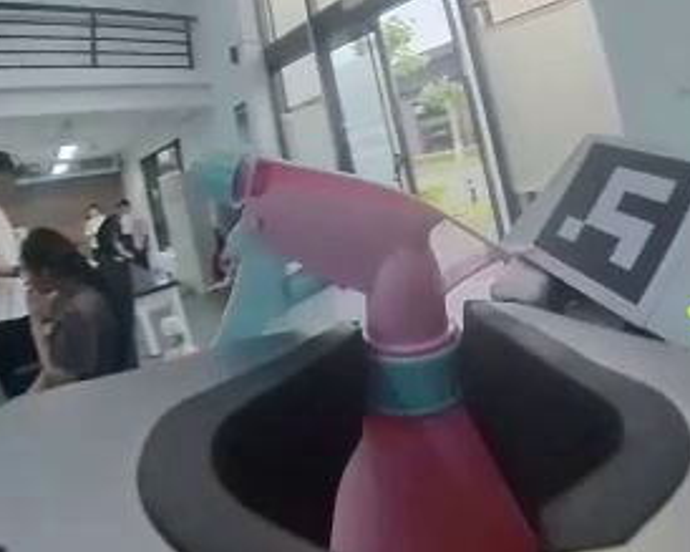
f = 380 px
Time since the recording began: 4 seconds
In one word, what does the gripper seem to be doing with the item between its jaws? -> Grasping
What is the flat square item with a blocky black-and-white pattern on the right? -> A fiducial marker
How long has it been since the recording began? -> It has been 4 seconds since the recording began.
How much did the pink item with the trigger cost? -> The photo can't tell us its price.
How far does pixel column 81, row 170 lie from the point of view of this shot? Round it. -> The camera is separated from pixel column 81, row 170 by 4.5 meters.
